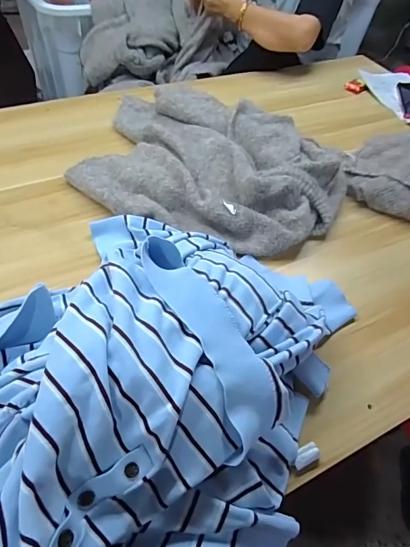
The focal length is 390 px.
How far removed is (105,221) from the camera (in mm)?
678

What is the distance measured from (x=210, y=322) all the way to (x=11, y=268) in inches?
15.79

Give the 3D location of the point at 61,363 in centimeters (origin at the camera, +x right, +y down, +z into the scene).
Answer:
(-13.8, 8.6, 35.9)

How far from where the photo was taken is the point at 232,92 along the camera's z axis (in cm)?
115.9

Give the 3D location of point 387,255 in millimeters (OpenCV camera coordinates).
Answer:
(343, -33, 753)

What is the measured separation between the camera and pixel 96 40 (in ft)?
4.11

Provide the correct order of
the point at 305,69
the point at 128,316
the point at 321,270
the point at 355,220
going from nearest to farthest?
the point at 128,316, the point at 321,270, the point at 355,220, the point at 305,69

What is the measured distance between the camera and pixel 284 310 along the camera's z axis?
49.8 cm

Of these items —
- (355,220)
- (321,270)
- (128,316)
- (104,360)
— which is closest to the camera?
(104,360)

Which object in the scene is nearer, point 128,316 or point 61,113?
point 128,316

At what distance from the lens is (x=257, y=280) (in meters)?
0.51

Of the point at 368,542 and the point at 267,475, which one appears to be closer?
the point at 267,475

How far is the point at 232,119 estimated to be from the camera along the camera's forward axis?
2.785 feet

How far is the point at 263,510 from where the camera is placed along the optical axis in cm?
40.9

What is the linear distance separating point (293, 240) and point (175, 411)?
417 millimetres

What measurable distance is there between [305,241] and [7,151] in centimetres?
66.6

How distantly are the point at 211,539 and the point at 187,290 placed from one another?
0.883 feet

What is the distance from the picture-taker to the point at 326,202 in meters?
0.75

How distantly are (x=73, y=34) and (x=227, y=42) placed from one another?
1.742ft

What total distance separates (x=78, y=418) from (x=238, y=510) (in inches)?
7.73

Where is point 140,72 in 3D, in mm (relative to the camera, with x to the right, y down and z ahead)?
(-210, -647, 1288)

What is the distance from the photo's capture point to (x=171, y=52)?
131.6cm

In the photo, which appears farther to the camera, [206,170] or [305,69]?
[305,69]
